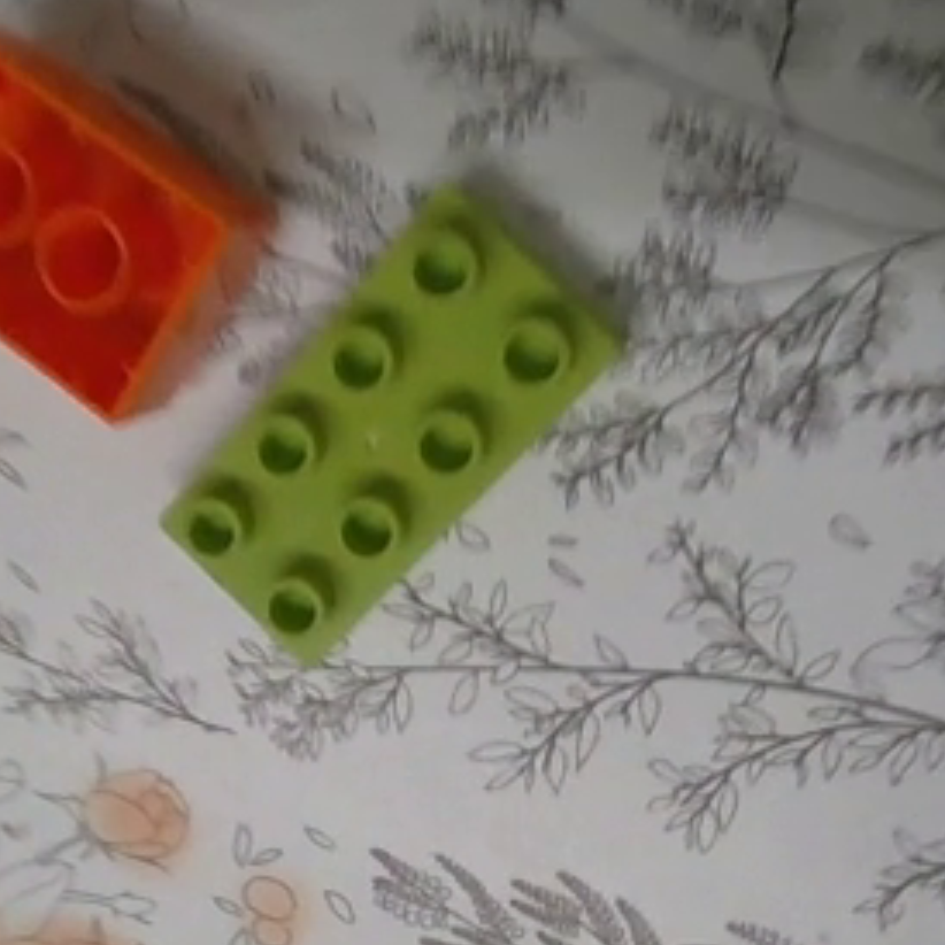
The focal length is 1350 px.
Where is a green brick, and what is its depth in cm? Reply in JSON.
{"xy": [398, 419], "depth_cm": 18.1}
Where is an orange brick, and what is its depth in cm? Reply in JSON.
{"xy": [46, 212], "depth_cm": 17.7}
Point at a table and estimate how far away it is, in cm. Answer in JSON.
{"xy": [822, 860], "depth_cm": 19.1}
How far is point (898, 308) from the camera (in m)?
0.17
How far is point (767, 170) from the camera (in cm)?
16.7
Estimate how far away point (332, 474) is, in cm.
18.7
